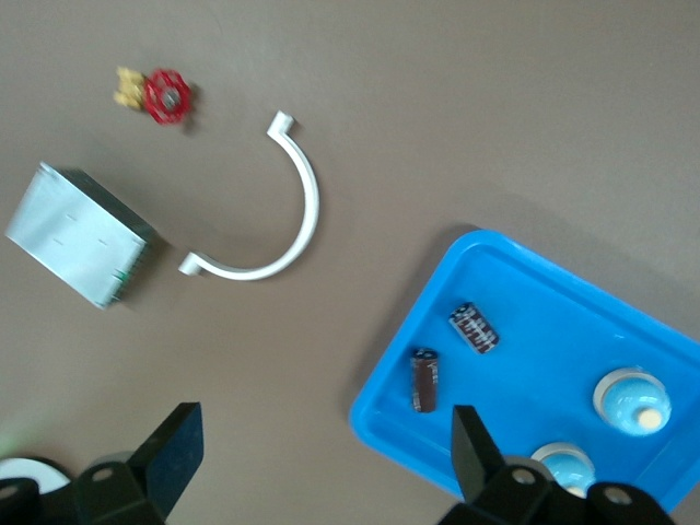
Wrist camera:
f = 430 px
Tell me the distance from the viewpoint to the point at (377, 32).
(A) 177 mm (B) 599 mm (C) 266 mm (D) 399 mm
(D)
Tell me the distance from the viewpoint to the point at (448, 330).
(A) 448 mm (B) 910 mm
(A)
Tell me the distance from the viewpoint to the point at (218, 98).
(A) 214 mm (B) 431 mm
(B)
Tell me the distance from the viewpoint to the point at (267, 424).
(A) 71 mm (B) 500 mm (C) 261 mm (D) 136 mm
(B)
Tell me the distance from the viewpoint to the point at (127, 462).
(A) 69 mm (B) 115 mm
(B)
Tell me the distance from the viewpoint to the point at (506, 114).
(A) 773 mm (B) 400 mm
(B)
